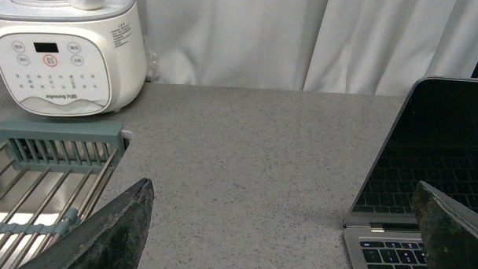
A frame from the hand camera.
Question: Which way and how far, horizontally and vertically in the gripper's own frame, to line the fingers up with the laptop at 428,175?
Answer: 152 mm right, 111 mm down

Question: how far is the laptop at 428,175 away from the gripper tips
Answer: ~240 mm

